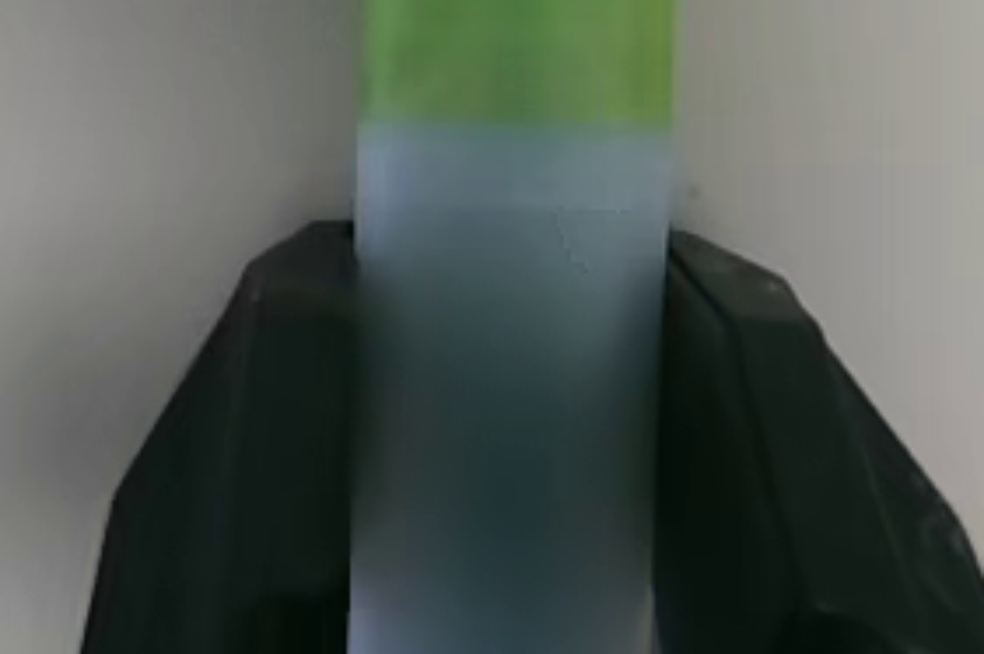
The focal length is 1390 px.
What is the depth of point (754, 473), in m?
0.088
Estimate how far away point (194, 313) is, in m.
0.117
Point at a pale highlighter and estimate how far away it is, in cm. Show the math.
Position in the image: (513, 257)
Edge pixels: (356, 250), (664, 262)
Apparent size = √((664 − 356)² + (262 − 250)²) = 308 px
Physical size ≈ 2.4 cm
Depth = focal length × physical size ÷ apparent size = 1390 × 2.4 ÷ 308 = 10.8 cm
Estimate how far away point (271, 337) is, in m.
0.096
